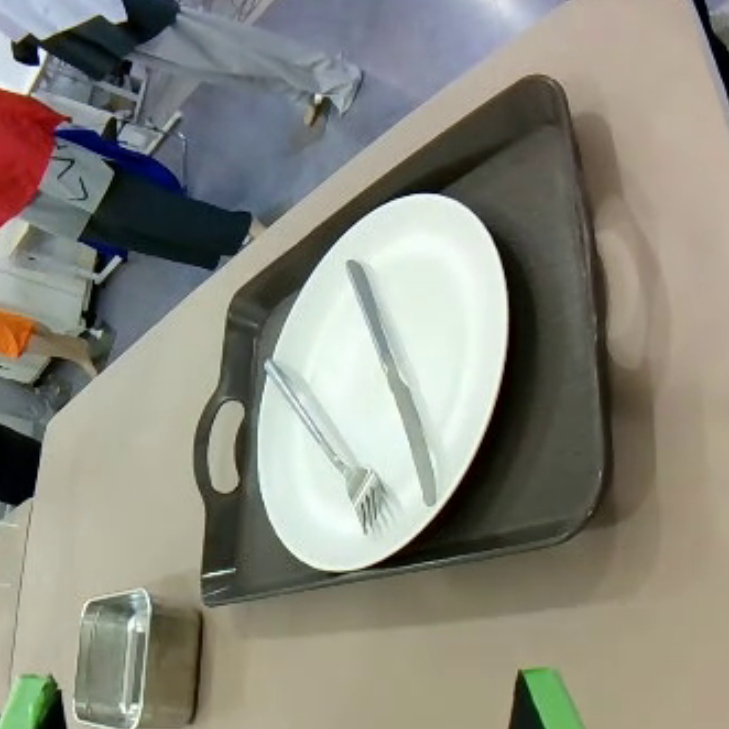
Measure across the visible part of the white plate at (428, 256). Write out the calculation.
Physical size ≈ 25.2 cm
Edges: (321, 566), (444, 198)
Size in pixels = √((444 − 321)² + (566 − 198)²) = 388 px
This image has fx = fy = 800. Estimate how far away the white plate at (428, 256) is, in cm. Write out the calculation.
Distance = focal length × physical size ÷ size in pixels = 800 × 25.2 ÷ 388 = 52.0 cm
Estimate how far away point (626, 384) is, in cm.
37.5
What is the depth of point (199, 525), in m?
0.737
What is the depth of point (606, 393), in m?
0.382
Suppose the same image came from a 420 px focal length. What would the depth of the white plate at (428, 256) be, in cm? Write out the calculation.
Distance = focal length × physical size ÷ size in pixels = 420 × 25.2 ÷ 388 = 27.3 cm
